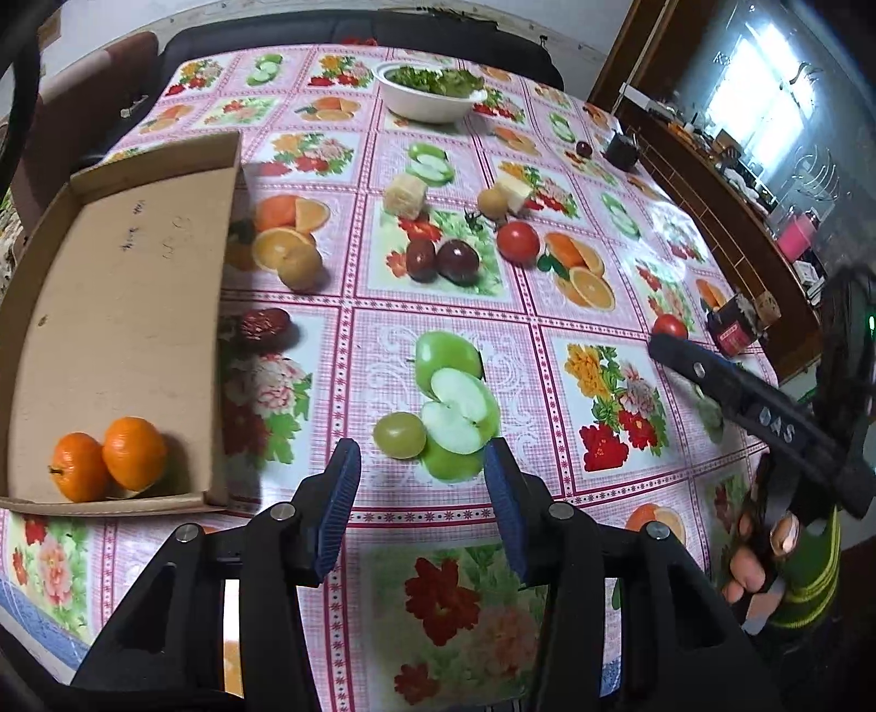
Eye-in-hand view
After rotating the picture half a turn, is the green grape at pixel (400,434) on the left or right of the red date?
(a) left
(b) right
(a) left
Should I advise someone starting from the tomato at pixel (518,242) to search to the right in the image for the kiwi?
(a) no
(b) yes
(a) no
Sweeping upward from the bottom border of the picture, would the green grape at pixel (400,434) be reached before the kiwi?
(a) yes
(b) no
(a) yes
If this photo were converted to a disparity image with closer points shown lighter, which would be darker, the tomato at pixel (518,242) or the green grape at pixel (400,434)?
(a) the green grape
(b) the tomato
(b) the tomato
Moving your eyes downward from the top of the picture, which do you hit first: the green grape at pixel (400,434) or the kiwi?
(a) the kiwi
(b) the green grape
(a) the kiwi
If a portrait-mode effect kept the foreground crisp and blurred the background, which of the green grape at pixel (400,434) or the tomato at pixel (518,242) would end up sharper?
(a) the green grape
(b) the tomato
(a) the green grape
